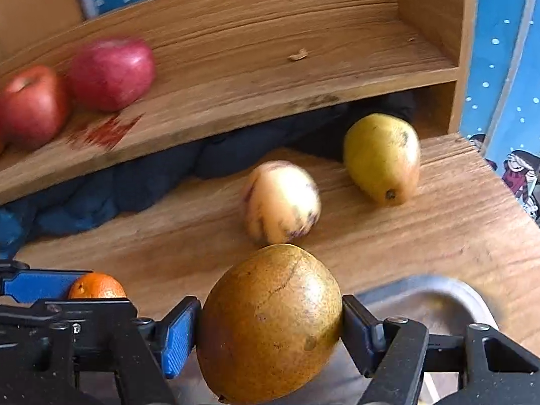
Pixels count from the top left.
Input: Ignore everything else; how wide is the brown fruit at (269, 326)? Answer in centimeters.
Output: 5.7
